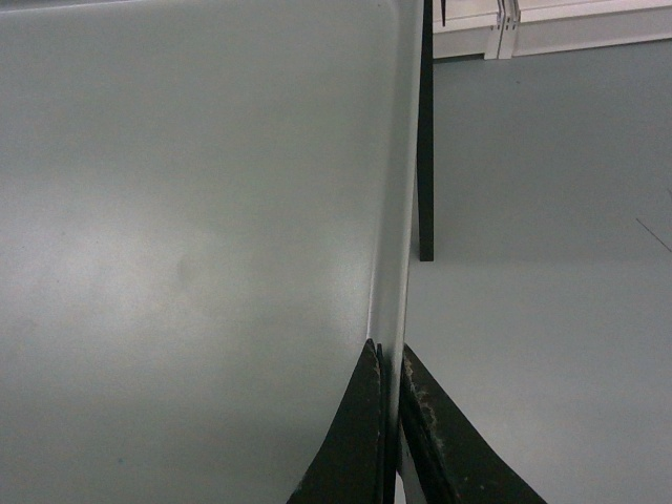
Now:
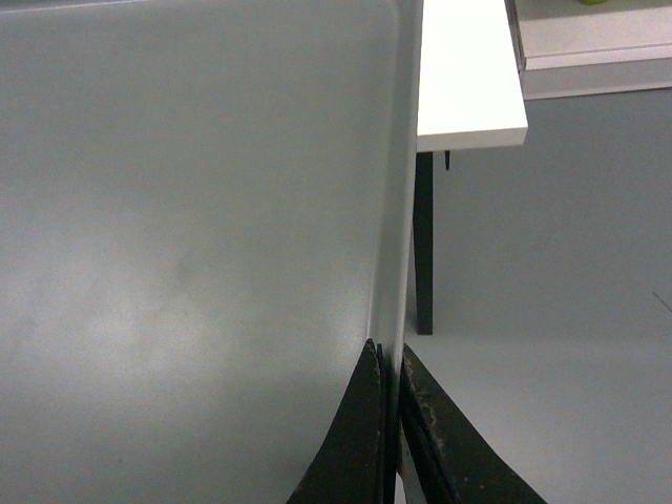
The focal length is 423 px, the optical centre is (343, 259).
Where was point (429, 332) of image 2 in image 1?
[431, 258]
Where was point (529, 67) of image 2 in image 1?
[524, 19]
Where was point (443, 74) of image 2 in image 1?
out of view
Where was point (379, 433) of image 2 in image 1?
on the gripper
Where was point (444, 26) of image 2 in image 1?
out of view
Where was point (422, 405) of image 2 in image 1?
on the gripper
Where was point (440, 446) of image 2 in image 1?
on the gripper
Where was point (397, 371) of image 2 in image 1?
on the gripper
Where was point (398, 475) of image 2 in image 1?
on the gripper
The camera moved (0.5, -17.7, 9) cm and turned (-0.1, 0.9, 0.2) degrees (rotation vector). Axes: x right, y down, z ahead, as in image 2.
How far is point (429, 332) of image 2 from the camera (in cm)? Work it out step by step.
Match in image 1: (431, 258)
Lens distortion: small
Without the rotation = (431, 258) rotated by (0.1, -0.9, -0.2) degrees = (424, 257)
Parallax in y = 257 - 332 = -75 px
Pixels from centre = 257 - 259 = -2 px
Depth = (focal length * move down - pixels from centre * move ahead) / parallax = (423 * (-17.7) - (-2) * 9) / (-75) = (-7487.1 - (-18)) / (-75) = -7469.1 / (-75) = 99.6 cm
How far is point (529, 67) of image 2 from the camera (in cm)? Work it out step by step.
Match in image 1: (524, 19)
Lens distortion: small
Without the rotation = (524, 19) rotated by (0.1, -0.9, -0.2) degrees = (516, 19)
Parallax in y = 19 - 67 = -48 px
Pixels from centre = 19 - 259 = -240 px
Depth = (focal length * move down - pixels from centre * move ahead) / parallax = (423 * (-17.7) - (-240) * 9) / (-48) = (-7487.1 - (-2160)) / (-48) = -5327.1 / (-48) = 111.0 cm
